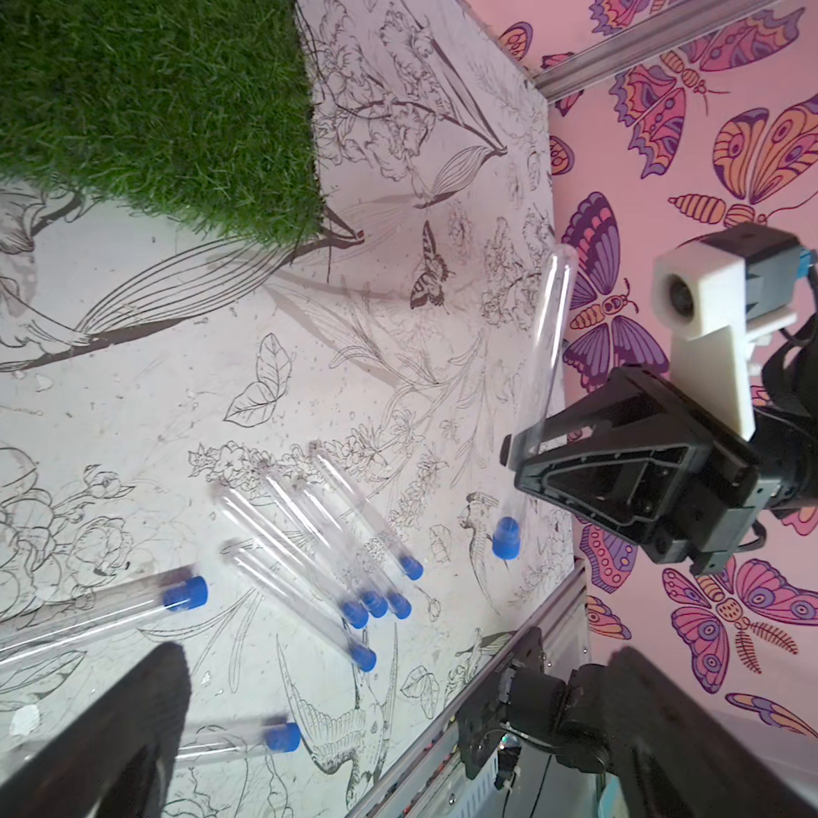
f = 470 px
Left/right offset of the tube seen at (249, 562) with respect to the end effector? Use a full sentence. The lateral shift required before the jaws line up with the tube seen at (249, 562) is 0.096 m left.
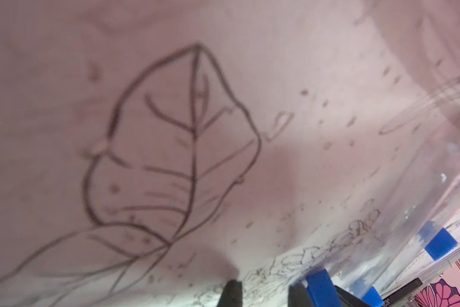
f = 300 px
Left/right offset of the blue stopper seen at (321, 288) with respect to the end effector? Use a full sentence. The lateral shift required before the jaws line up with the blue stopper seen at (321, 288) is 0.024 m right.
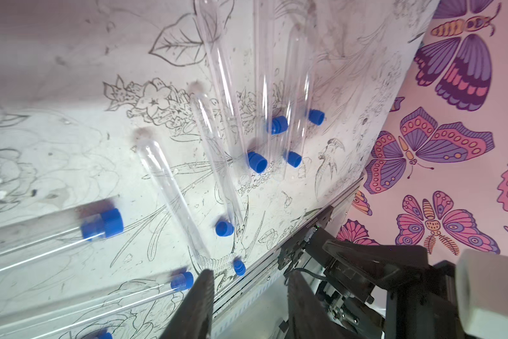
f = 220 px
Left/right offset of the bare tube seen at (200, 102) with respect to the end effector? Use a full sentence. The lateral shift required before the jaws line up with the bare tube seen at (200, 102) is 0.038 m left.
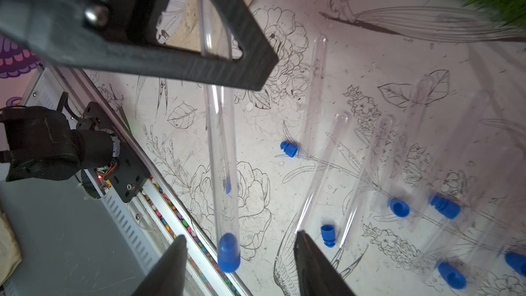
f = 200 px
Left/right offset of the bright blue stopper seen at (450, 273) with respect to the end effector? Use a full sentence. The lateral shift required before the jaws line up with the bright blue stopper seen at (450, 273) is 0.199 m right.
